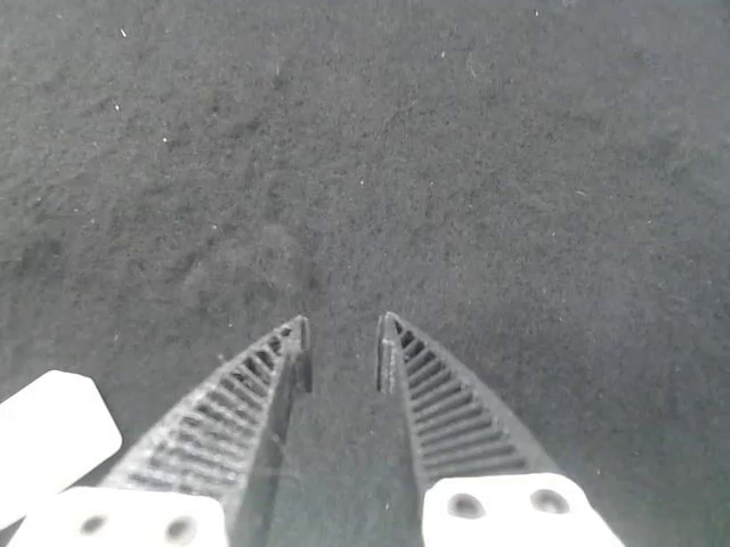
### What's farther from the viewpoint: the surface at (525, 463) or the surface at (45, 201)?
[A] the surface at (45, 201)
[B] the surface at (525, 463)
[A] the surface at (45, 201)

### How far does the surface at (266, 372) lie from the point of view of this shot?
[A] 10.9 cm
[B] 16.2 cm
[A] 10.9 cm

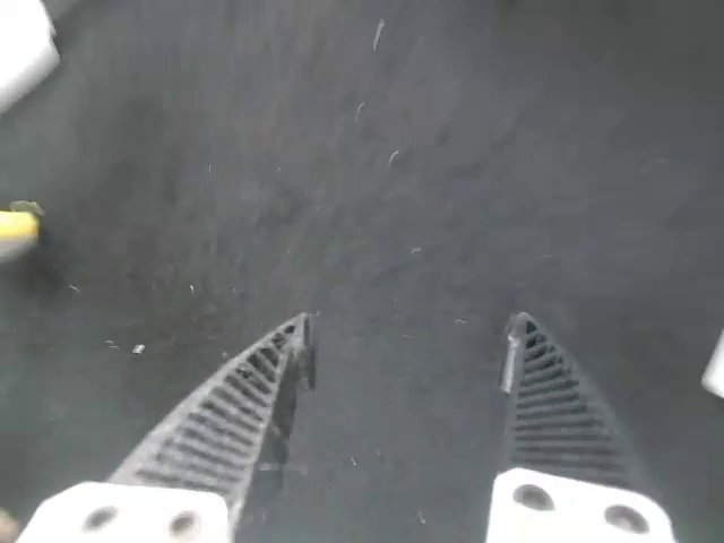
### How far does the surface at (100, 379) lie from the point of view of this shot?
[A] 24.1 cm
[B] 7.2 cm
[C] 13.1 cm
[A] 24.1 cm

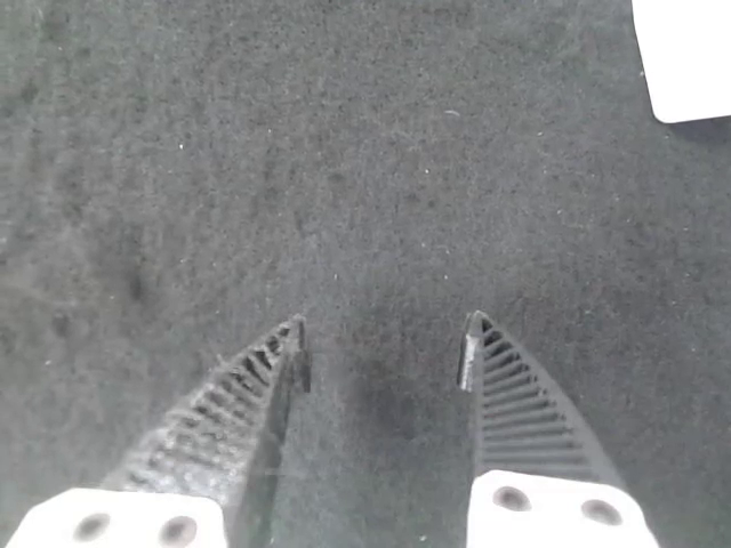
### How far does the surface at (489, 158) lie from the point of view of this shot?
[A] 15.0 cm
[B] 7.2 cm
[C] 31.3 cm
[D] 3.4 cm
[A] 15.0 cm

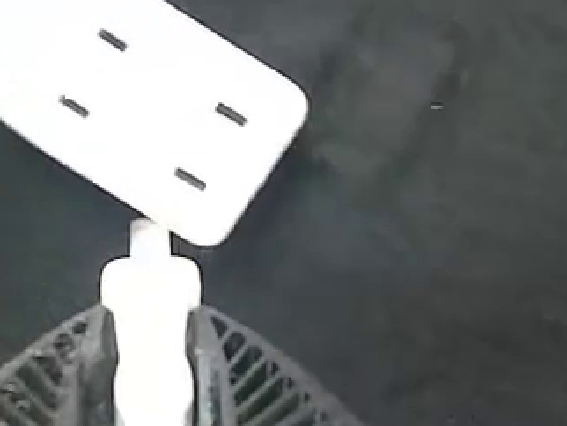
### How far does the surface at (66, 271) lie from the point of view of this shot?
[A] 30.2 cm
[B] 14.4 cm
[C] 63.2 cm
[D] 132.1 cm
[B] 14.4 cm

